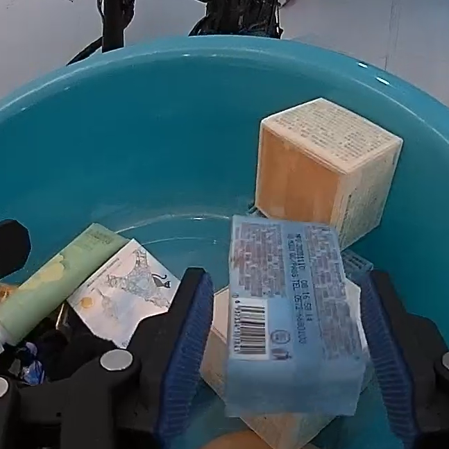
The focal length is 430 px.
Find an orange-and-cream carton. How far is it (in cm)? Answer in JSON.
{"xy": [325, 164], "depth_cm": 16.5}
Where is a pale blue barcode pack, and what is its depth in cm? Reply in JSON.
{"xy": [295, 318], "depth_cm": 12.3}
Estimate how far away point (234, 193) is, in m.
0.249
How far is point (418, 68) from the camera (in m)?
1.582
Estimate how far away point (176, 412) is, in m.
0.070
